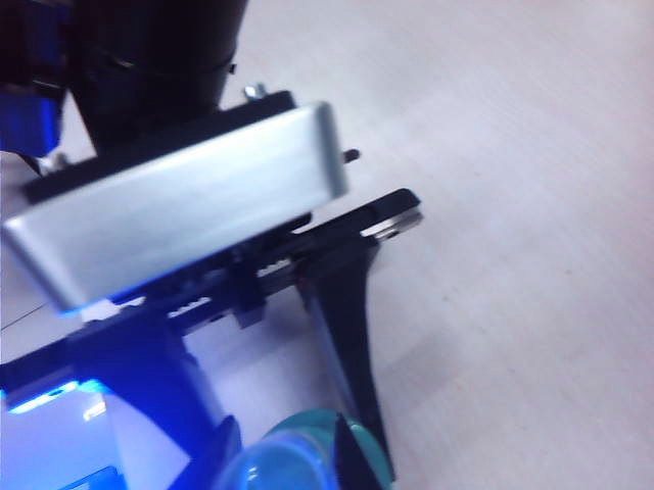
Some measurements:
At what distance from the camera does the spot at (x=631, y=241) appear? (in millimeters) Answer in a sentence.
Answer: The spot at (x=631, y=241) has a depth from the camera of 233 mm.
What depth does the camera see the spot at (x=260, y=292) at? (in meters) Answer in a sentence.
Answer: The distance between the lens and the spot at (x=260, y=292) is 0.18 m.
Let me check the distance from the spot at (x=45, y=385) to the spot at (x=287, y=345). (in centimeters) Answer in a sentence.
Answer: Taking depth into account, the spot at (x=45, y=385) and the spot at (x=287, y=345) are 11 cm apart.
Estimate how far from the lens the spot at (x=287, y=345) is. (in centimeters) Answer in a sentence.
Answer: The spot at (x=287, y=345) is at a depth of 24 cm.
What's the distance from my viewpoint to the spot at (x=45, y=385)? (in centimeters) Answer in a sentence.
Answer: The depth of the spot at (x=45, y=385) is 15 cm.
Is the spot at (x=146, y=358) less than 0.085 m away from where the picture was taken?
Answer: no
